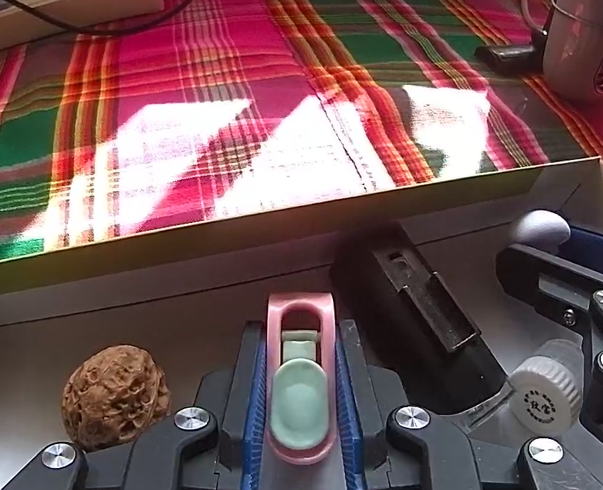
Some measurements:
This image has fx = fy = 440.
Q: Depth order question: does the spot at (147, 417) come after the spot at (240, 229) going away from the camera?
A: no
Q: Say whether the spot at (463, 149) sits closer to the lens than the spot at (451, 349) does.
A: no
Q: hey which is further back, the spot at (309, 148) or the spot at (12, 398)
A: the spot at (309, 148)
Q: In the actual world, the spot at (12, 398) is how far from the spot at (463, 149)? In cm, please.
A: 20.7 cm
Q: Using depth, how far is the spot at (240, 229) from the spot at (309, 148)? In cm, please.
A: 7.6 cm
